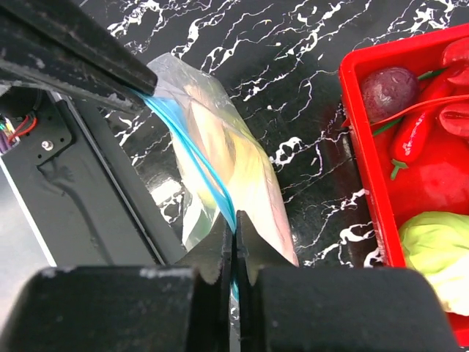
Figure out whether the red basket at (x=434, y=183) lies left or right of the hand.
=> right
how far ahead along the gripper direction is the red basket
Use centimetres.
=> 13.0
